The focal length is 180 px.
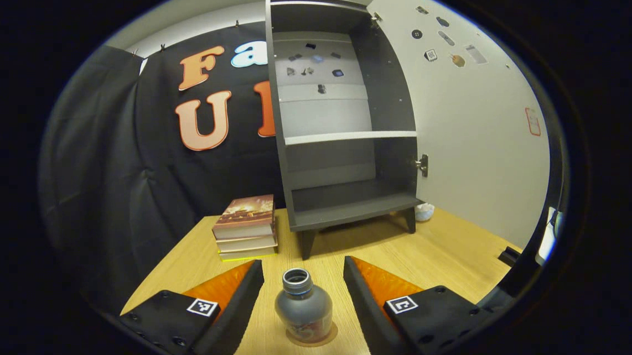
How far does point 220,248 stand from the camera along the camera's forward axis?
1.393ft

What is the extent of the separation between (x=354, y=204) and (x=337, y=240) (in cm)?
15.1

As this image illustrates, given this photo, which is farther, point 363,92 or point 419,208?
point 363,92

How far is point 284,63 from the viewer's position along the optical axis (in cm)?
57.2

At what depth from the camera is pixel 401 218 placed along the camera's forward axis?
596mm

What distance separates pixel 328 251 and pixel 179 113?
98.6cm

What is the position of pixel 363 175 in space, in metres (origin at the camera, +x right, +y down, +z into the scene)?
(0.187, -0.009, 0.689)

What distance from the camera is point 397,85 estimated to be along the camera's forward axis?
17.34 inches

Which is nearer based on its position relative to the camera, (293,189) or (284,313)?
(284,313)

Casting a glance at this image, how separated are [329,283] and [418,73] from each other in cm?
62.1

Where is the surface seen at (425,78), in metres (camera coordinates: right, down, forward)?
(0.274, -0.278, 0.308)

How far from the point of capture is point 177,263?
0.369 metres

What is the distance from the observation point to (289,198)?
0.380 metres

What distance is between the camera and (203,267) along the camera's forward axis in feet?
1.235

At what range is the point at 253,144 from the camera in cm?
78.2

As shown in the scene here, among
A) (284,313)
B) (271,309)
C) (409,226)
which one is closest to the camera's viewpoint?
(284,313)

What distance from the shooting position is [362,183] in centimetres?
63.9

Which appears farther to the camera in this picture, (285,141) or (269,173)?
(269,173)

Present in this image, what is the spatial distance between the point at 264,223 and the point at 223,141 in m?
0.550

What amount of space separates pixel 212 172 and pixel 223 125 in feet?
0.862

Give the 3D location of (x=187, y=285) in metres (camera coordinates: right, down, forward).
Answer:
(-0.327, 0.316, 0.286)

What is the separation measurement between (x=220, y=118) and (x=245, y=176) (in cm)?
35.4

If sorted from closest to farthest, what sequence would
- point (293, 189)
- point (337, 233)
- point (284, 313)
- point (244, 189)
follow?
point (284, 313)
point (337, 233)
point (293, 189)
point (244, 189)
